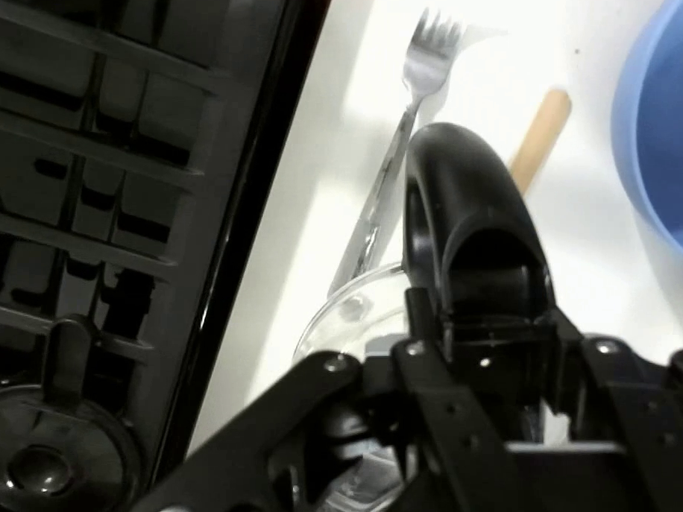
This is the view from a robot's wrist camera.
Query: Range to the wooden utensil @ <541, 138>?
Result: Around 30.8 cm.
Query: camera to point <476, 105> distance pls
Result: Around 30.4 cm.
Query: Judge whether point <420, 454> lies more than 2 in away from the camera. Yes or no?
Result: Yes
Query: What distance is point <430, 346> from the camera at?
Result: I'd estimate 12.7 cm.
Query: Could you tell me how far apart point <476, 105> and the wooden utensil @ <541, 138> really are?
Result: Best guess: 4.3 cm.
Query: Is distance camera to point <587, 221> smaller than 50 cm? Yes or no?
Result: Yes
